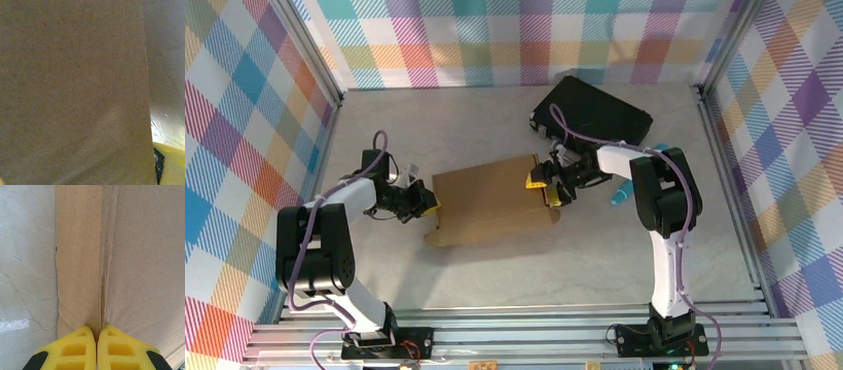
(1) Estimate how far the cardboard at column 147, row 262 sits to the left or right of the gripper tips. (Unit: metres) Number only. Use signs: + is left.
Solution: -0.054
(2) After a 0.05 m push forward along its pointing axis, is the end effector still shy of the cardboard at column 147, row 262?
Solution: yes
